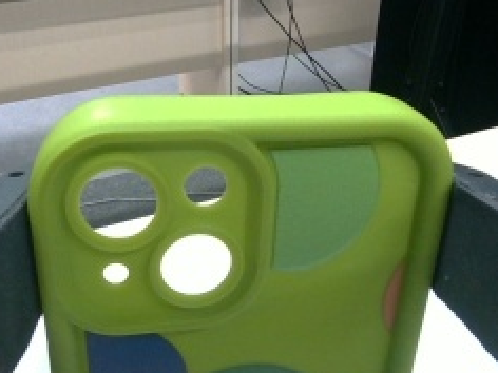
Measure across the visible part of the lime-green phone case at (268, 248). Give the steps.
Real size: about 7.5 cm
Opposite edges: (34, 248), (435, 248)
Size in pixels = 435 - 34 = 401 px
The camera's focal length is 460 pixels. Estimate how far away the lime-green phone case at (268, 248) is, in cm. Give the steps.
Distance from the camera = focal length * real size / size in pixels = 460 * 7.5 / 401 = 8.6 cm
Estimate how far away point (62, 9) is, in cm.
144.3
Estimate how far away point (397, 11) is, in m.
1.313
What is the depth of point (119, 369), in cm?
8.9
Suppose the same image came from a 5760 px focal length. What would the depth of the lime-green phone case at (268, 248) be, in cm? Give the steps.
Distance from the camera = focal length * real size / size in pixels = 5760 * 7.5 / 401 = 107.7 cm
